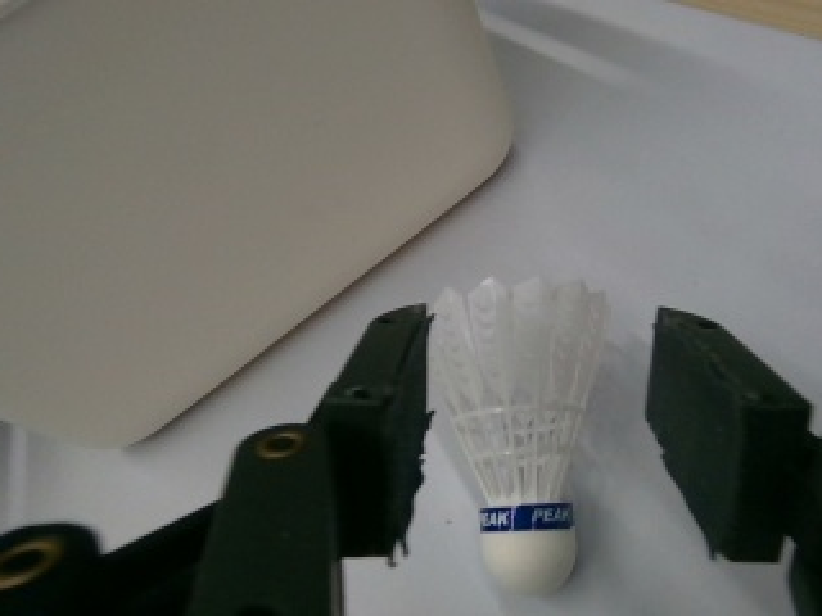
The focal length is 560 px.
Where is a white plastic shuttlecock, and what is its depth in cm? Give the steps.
Location: (515, 340)
Opposite edges: (486, 567), (524, 284)
Size in the image = √((524 − 486)² + (567 − 284)²) = 286 px
Actual size ≈ 7.8 cm
Depth = focal length × actual size ÷ size in the image = 560 × 7.8 ÷ 286 = 15.3 cm
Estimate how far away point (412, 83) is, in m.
0.202
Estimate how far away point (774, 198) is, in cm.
19.9
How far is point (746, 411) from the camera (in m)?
0.071
